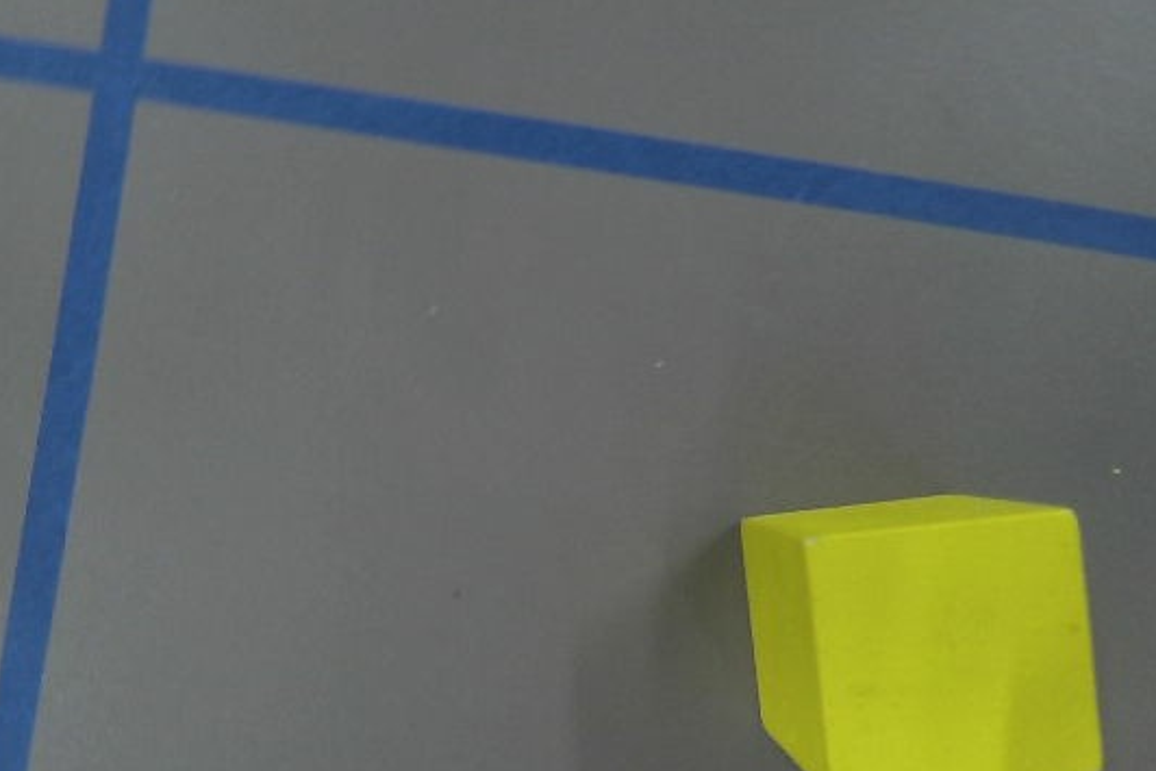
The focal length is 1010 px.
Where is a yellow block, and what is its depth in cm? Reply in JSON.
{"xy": [922, 624], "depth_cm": 18.2}
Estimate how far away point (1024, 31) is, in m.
0.23
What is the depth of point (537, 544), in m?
0.23
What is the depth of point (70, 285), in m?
0.23
